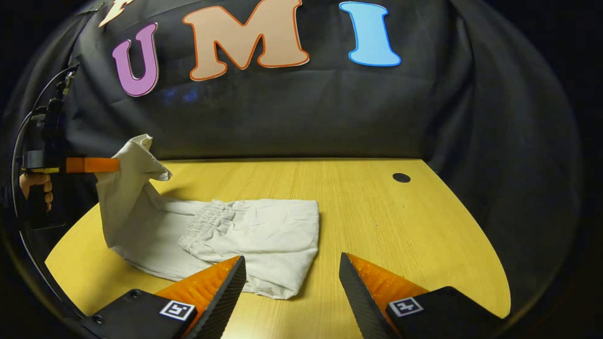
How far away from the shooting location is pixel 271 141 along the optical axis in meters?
0.66

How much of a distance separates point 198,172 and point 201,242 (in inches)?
16.36

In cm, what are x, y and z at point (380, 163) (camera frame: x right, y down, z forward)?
(27.4, -2.7, 64.1)

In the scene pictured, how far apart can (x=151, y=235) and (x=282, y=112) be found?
0.54 meters

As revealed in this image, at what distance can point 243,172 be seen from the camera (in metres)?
0.63

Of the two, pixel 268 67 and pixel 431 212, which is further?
pixel 268 67

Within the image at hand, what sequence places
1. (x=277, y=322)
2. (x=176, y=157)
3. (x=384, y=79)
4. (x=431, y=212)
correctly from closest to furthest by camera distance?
1. (x=277, y=322)
2. (x=431, y=212)
3. (x=384, y=79)
4. (x=176, y=157)

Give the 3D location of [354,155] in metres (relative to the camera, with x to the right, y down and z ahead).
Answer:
(0.186, -0.058, 0.671)

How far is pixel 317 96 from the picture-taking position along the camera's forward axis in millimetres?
570

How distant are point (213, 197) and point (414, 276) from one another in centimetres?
51.3

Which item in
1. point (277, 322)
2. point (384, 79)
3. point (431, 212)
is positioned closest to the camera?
point (277, 322)

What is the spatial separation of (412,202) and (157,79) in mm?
914

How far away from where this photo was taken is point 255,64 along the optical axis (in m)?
0.51

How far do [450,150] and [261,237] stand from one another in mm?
725

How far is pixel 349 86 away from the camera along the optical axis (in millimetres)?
545

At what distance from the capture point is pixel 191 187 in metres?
0.54

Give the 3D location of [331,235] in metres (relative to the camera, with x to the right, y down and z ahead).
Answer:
(0.058, 0.144, 0.358)

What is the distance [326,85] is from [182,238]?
0.58 meters

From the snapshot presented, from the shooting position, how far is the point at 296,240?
315 millimetres

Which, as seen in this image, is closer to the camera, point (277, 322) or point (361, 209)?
point (277, 322)

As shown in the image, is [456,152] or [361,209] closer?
[361,209]

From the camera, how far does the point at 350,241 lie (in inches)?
13.40

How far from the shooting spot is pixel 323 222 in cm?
39.5
